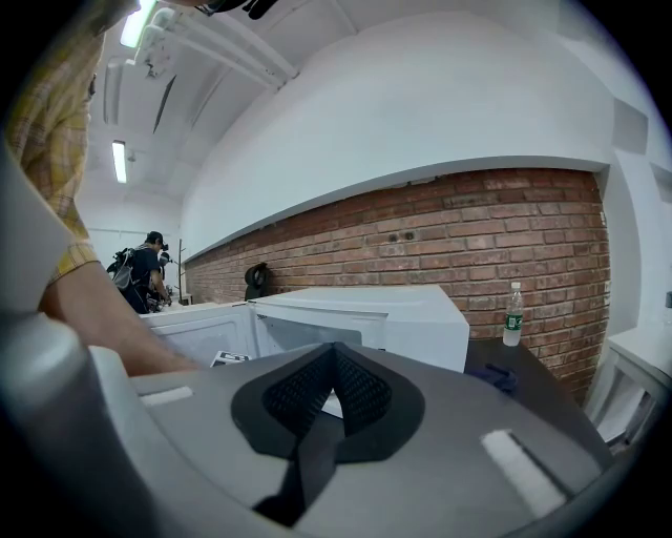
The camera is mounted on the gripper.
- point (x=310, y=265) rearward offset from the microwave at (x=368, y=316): 696 mm
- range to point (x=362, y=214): 749 mm
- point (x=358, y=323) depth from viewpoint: 234 mm
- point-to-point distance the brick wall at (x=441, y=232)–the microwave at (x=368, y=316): 563 mm
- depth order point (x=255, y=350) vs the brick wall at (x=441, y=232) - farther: the brick wall at (x=441, y=232)
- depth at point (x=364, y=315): 229 mm
